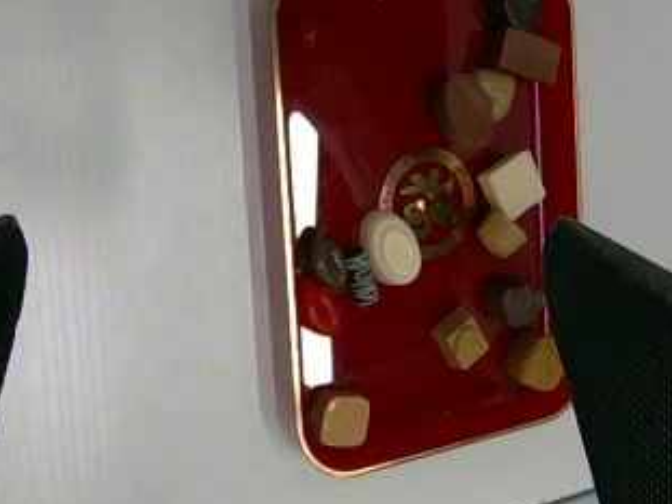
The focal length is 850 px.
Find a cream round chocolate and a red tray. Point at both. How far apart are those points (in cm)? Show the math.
Cream round chocolate: at (390, 241), depth ≈ 40.0 cm
Red tray: at (370, 31), depth ≈ 40.5 cm
Gap across the image ≈ 10.0 cm
Depth gap = 40.5 − 40.0 = 0.5 cm
Straight-line distance = √(gap across the image² + depth gap²) = √(10.0² + 0.5²) = 10.0 cm
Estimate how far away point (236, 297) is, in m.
0.384
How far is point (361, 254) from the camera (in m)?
0.401
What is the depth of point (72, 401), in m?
0.356
